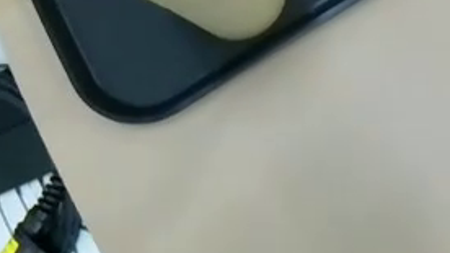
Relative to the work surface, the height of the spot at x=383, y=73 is 0.0 centimetres.
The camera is 38.8 centimetres above the work surface.
